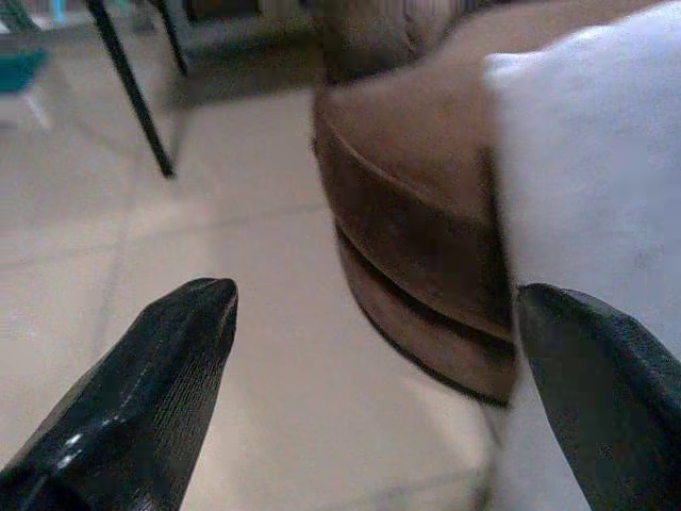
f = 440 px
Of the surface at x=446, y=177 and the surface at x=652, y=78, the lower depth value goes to the surface at x=652, y=78.
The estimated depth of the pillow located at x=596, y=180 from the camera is 8.7 inches.
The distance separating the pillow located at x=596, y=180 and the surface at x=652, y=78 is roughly 2.0 inches.
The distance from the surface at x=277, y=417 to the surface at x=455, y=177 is 16.4 inches.
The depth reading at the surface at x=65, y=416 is 2.2 inches.
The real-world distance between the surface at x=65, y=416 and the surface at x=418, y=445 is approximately 22.0 inches.
